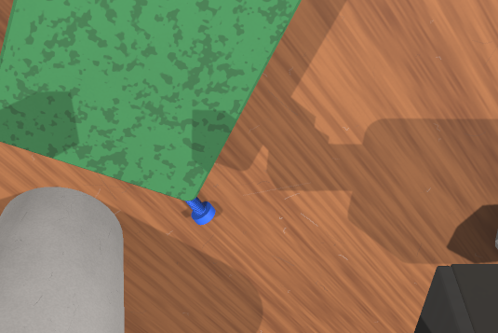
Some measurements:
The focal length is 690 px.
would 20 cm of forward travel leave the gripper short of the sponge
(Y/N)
N
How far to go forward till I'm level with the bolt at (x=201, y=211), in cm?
13.5
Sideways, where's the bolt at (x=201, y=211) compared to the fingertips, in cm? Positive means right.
0.8
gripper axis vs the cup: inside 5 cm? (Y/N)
N
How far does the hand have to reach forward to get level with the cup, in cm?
6.7
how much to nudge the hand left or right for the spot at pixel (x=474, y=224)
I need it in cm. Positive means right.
12.2
